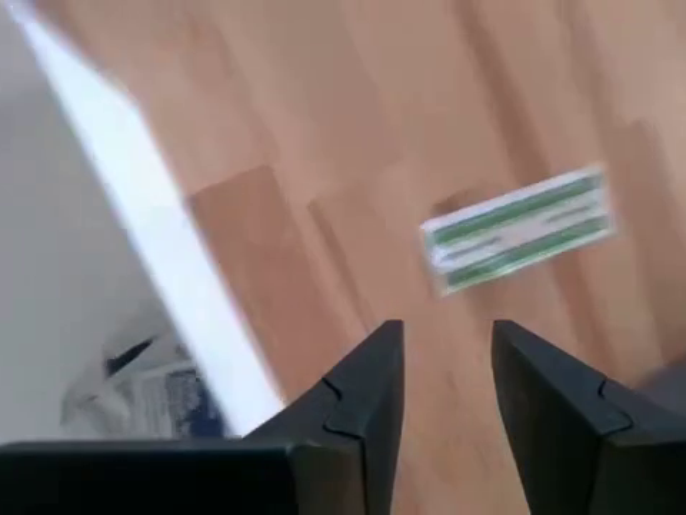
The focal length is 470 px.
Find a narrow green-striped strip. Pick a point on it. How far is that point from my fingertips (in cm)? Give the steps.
Where the fingertips would meet: at (456, 338), depth ≈ 10.9 cm
Narrow green-striped strip: at (518, 228), depth ≈ 22.0 cm
Ahead = object depth − fingertip depth = 22.0 − 10.9 = 11.1 cm
Right of the fingertips ≈ 4.0 cm
Down from the fingertips ≈ -3.3 cm
Straight-line distance = √(ahead² + right² + down²) = √(11.1² + 4.0² + (-3.3)²) = 12.3 cm
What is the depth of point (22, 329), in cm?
17.9
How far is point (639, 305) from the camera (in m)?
0.239
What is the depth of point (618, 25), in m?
0.216
